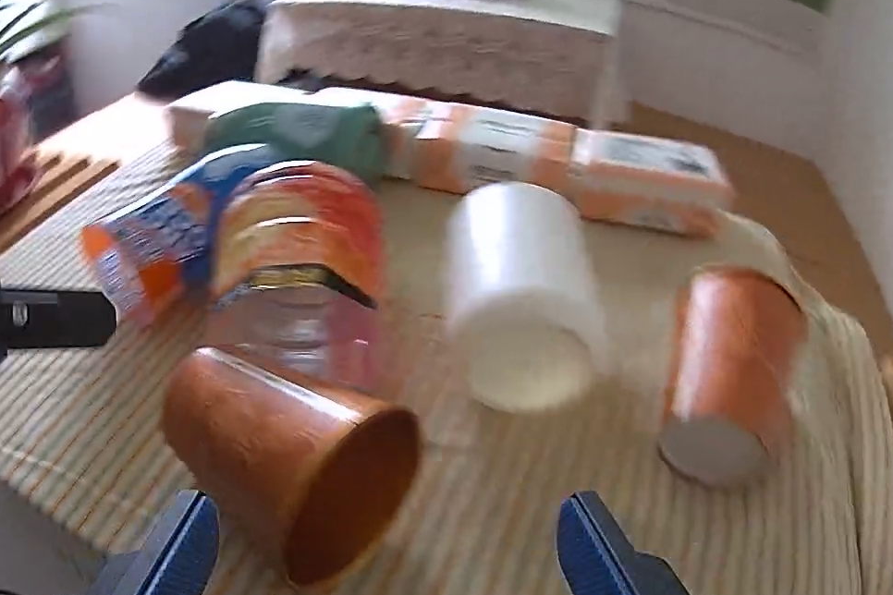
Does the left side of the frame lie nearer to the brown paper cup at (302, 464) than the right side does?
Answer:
yes
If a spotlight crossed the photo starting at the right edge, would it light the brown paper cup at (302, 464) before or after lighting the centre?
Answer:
after
